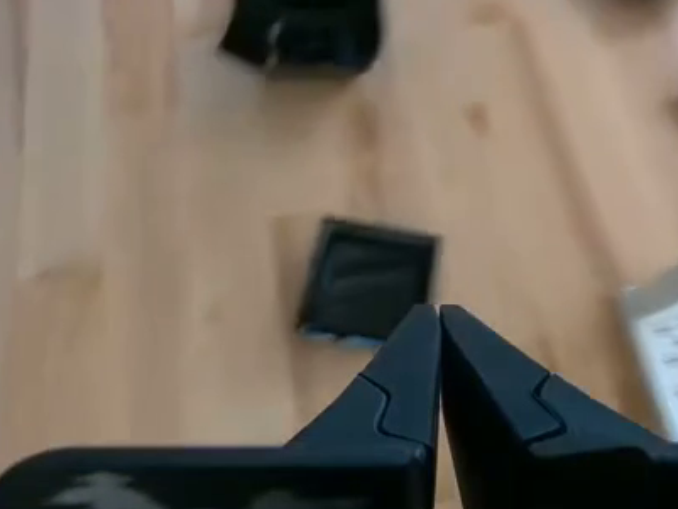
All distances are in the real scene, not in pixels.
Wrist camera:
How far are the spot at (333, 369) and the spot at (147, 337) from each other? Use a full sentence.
The spot at (333, 369) and the spot at (147, 337) are 0.093 m apart.
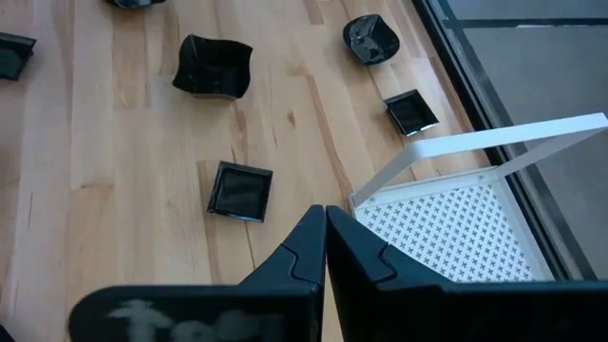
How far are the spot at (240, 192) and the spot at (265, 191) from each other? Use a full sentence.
The spot at (240, 192) and the spot at (265, 191) are 0.028 m apart.
